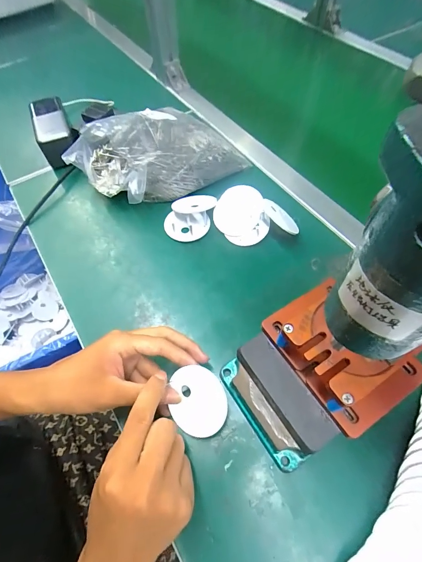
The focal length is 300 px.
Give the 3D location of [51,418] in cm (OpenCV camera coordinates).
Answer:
(-22.7, 19.4, 42.3)

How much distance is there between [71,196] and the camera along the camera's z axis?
0.459 metres

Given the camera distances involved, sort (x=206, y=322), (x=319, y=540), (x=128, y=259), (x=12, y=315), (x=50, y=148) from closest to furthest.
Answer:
(x=319, y=540)
(x=206, y=322)
(x=128, y=259)
(x=50, y=148)
(x=12, y=315)

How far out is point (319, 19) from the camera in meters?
0.685

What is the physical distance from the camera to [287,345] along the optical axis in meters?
0.256

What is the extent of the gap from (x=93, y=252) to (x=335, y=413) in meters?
0.340

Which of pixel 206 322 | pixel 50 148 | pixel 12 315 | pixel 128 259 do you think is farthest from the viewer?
pixel 12 315

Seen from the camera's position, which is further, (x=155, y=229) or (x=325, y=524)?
(x=155, y=229)

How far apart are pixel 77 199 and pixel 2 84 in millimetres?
628

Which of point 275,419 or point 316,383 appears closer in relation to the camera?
point 316,383

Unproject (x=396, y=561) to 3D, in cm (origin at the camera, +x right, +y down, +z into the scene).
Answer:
(13.9, 21.0, 22.3)

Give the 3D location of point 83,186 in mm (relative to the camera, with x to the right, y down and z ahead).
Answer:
(-198, -146, 462)

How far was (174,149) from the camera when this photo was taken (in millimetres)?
431

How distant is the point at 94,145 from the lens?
450 millimetres

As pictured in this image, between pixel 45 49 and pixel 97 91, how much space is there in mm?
148

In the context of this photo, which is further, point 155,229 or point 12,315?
point 12,315

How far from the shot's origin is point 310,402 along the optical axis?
0.241 m

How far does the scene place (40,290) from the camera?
82.3 centimetres

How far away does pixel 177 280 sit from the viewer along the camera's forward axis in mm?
383

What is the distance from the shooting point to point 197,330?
350 millimetres

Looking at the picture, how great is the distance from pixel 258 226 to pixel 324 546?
322mm

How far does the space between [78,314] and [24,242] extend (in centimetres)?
42.2

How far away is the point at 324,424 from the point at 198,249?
251 mm
